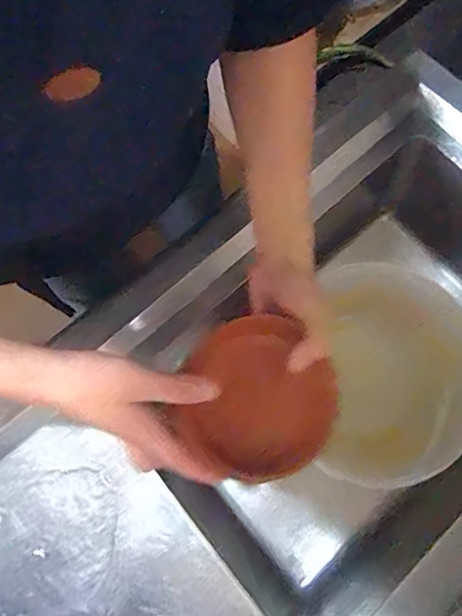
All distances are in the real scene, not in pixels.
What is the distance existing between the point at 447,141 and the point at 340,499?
51.5 cm

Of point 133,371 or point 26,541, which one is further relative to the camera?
point 26,541

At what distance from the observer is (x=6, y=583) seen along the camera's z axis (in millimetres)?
551

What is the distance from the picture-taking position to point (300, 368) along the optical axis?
0.394 m

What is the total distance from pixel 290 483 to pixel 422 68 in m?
0.601

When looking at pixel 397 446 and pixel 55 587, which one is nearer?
pixel 55 587

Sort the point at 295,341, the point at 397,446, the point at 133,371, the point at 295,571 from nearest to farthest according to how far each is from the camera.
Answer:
the point at 133,371 → the point at 295,341 → the point at 397,446 → the point at 295,571

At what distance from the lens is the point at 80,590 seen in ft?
1.804

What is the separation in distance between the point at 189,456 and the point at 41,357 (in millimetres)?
127

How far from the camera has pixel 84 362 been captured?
0.357 metres

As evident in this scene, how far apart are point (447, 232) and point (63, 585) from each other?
1.950ft

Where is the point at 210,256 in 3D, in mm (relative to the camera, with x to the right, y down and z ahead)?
(-19, -53, 514)

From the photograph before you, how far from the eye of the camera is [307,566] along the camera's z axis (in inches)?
28.73

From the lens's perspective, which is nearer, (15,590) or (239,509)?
(15,590)

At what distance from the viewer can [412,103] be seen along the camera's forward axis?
0.631 m

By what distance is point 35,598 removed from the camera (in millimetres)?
543

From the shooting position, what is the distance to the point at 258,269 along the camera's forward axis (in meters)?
0.431

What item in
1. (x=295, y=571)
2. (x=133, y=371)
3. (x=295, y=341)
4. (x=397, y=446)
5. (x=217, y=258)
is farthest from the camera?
(x=295, y=571)

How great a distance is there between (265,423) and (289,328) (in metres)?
0.074

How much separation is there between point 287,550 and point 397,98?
24.82 inches

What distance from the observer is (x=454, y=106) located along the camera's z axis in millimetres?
613

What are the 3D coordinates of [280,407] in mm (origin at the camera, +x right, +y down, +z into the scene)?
(37, 73, 389)

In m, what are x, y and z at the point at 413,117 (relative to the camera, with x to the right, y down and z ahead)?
(0.239, -0.251, 0.635)
